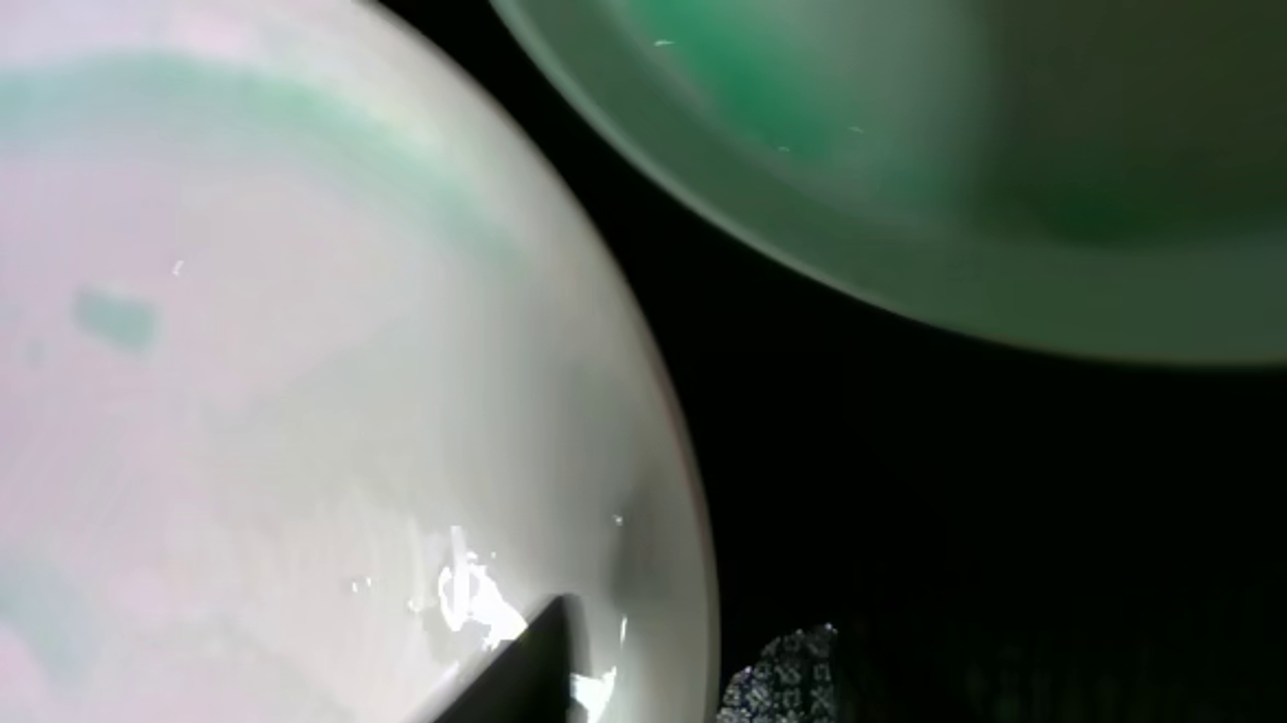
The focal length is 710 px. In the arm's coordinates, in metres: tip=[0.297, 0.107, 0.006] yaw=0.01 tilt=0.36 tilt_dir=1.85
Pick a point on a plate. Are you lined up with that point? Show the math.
Plate: pixel (266, 395)
Going straight down, the gripper lands at: (699, 630)
Gap right in the image ≈ -0.069 m
Gap up in the image ≈ 0.033 m
Image right, in the arm's axes = (cos(yaw), sin(yaw)) = (cos(0.01), sin(0.01)) = (1.000, 0.010)
Image up, in the arm's axes = (-sin(yaw), cos(yaw)) = (-0.010, 1.000)
Move = gap right * image right + gap up * image up = -0.069 * (1.000, 0.010) + 0.033 * (-0.010, 1.000) = (-0.069, 0.032) m
Goal = tip + move = (0.297, 0.107) + (-0.069, 0.032) = (0.228, 0.139) m
Length of the move = sqrt((-0.069)^2 + 0.032^2) = 0.076 m
Lined up (within 0.02 m)? 0.076 >= 0.02, so no
